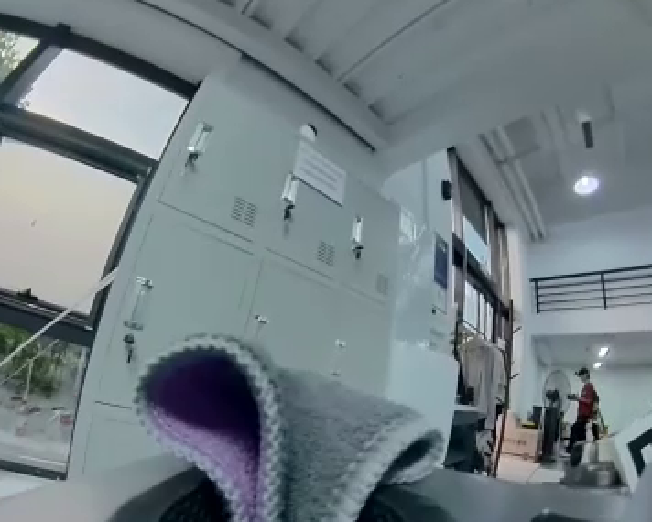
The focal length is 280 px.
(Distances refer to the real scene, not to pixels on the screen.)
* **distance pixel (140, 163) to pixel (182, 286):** 99.7cm
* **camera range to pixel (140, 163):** 114.4cm
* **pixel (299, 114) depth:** 164.9cm
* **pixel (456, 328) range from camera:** 257.1cm
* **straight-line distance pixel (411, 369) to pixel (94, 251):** 152.6cm
